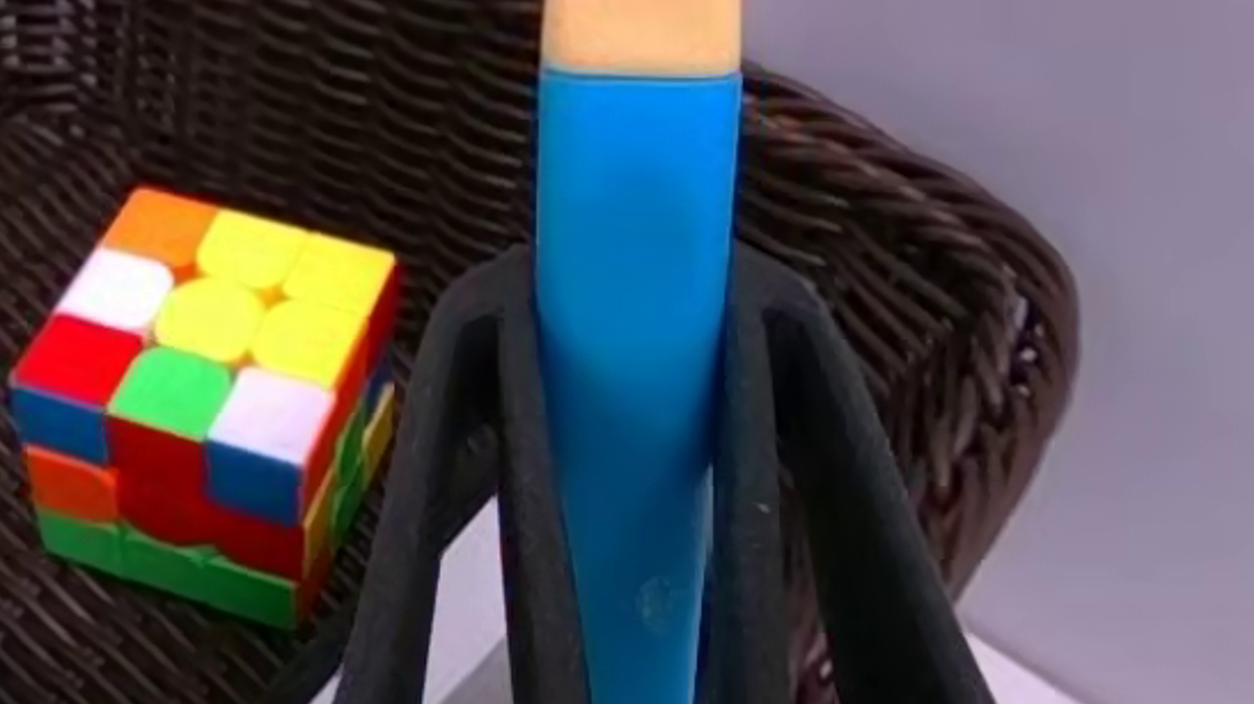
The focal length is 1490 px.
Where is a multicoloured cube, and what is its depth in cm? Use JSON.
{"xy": [198, 384], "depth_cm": 26.7}
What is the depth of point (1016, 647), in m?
0.331
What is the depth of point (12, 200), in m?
0.388
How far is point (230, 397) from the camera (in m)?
0.266
